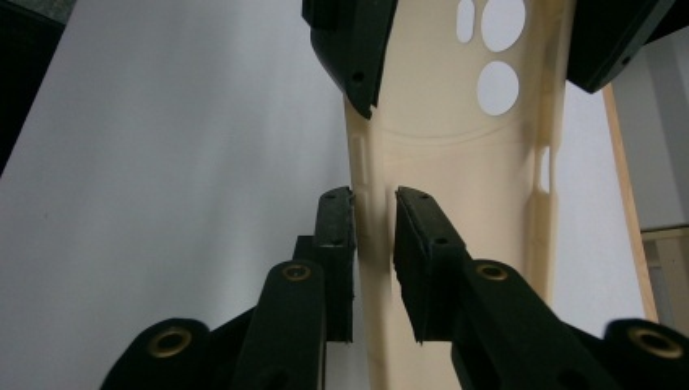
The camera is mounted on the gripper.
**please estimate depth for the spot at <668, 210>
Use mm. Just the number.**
1160

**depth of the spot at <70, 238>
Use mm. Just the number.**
127

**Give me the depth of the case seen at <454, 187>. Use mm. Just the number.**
115

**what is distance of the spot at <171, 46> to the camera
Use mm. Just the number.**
165

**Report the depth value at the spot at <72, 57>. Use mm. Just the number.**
142

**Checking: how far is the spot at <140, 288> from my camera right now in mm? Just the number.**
135

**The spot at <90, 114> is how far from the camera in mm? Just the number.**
140

